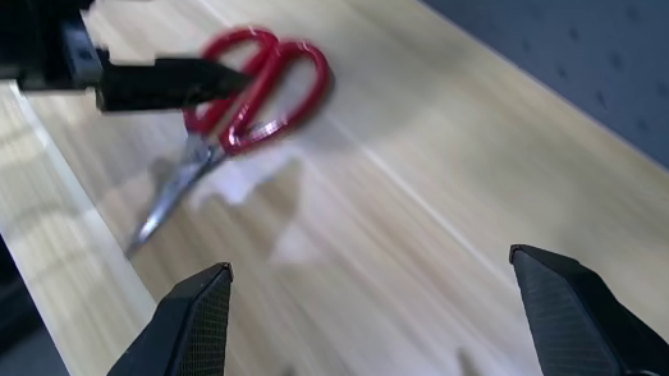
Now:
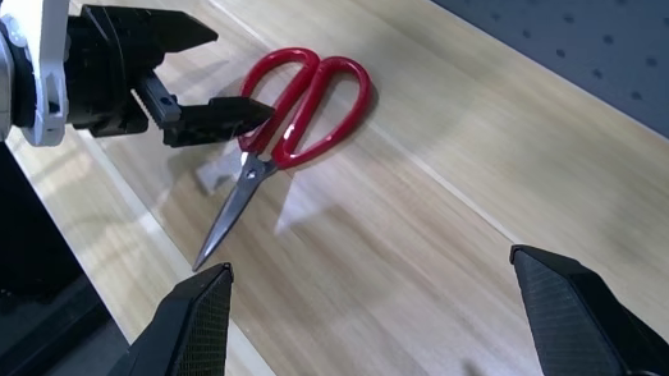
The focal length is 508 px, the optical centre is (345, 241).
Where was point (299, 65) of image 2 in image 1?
[256, 46]
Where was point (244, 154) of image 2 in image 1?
[190, 135]
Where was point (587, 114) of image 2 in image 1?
[551, 115]
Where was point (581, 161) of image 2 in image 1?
[540, 164]
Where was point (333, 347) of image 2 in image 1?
[265, 346]
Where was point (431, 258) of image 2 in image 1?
[376, 258]
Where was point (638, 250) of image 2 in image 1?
[592, 260]
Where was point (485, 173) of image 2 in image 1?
[440, 170]
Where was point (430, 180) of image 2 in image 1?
[382, 175]
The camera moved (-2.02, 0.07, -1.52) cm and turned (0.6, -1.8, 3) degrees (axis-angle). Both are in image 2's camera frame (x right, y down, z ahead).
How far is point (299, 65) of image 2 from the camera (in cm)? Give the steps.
Same point in image 1: (256, 46)
Lens distortion: small
With the camera's turn undone = (256, 46) rotated by (-0.6, 1.8, -3) degrees = (263, 58)
Disparity in x = 263 − 299 = -36 px
Pixels from centre = 263 − 345 = -82 px
Depth = (focal length × move right − pixels from centre × move ahead) ÷ disparity = (508 × (-2.02) − (-82) × (-1.52)) ÷ (-36) = (-1026.16 − 124.64) ÷ (-36) = -1150.8 ÷ (-36) = 32.0 cm
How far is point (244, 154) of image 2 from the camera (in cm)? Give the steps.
Same point in image 1: (190, 135)
Lens distortion: small
With the camera's turn undone = (190, 135) rotated by (-0.6, 1.8, -3) degrees = (202, 149)
Disparity in x = 202 − 244 = -42 px
Pixels from centre = 202 − 345 = -143 px
Depth = (focal length × move right − pixels from centre × move ahead) ÷ disparity = (508 × (-2.02) − (-143) × (-1.52)) ÷ (-42) = (-1026.16 − 217.36) ÷ (-42) = -1243.52 ÷ (-42) = 29.6 cm
